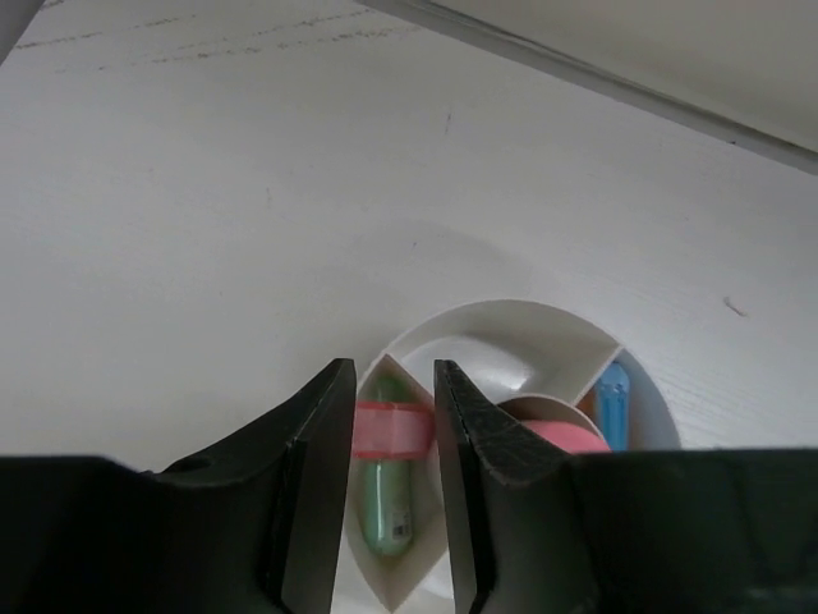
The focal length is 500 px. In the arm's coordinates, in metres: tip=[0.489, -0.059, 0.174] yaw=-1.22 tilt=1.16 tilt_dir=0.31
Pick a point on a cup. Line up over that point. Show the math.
Cup: pixel (511, 307)
Going straight down, the gripper lands at: (386, 396)
Offset right in the picture ≈ 0.054 m
Offset up in the picture ≈ 0.038 m
Picture right, in the arm's axes = (cos(yaw), sin(yaw)) = (cos(-1.22), sin(-1.22)) = (0.344, -0.939)
Picture up, in the arm's axes = (-sin(yaw), cos(yaw)) = (0.939, 0.344)
Move = offset right · picture right + offset up · picture up = 0.054 · (0.344, -0.939) + 0.038 · (0.939, 0.344) = (0.054, -0.038) m
Target = tip + move = (0.489, -0.059) + (0.054, -0.038) = (0.543, -0.097) m
Length of the move = √(0.054² + (-0.038)²) = 0.066 m
Lined up to begin with (within 0.02 m)? 0.066 ≥ 0.02, so no
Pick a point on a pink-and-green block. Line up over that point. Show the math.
Pink-and-green block: pixel (384, 505)
Going straight down, the gripper lands at: (386, 396)
Offset right in the picture ≈ -0.001 m
Offset up in the picture ≈ -0.044 m
Picture right, in the arm's axes = (cos(yaw), sin(yaw)) = (cos(-1.22), sin(-1.22)) = (0.344, -0.939)
Picture up, in the arm's axes = (-sin(yaw), cos(yaw)) = (0.939, 0.344)
Move = offset right · picture right + offset up · picture up = -0.001 · (0.344, -0.939) + (-0.044) · (0.939, 0.344) = (-0.042, -0.014) m
Target = tip + move = (0.489, -0.059) + (-0.042, -0.014) = (0.447, -0.073) m
Length of the move = √((-0.042)² + (-0.014)²) = 0.044 m
Lined up to begin with (within 0.02 m)? 0.044 ≥ 0.02, so no
